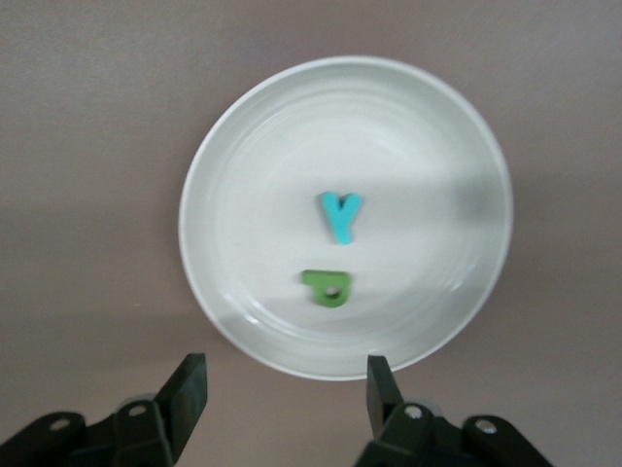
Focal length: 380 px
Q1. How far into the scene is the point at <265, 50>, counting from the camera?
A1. It's about 21.6 centimeters away.

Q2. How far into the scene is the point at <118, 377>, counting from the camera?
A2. It's about 26.8 centimeters away.

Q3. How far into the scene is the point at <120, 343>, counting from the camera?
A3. It's about 26.1 centimeters away.

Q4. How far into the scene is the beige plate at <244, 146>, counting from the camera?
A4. It's about 22.0 centimeters away.

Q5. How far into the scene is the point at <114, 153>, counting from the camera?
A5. It's about 22.7 centimeters away.

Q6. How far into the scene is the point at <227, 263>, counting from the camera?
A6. It's about 23.9 centimeters away.

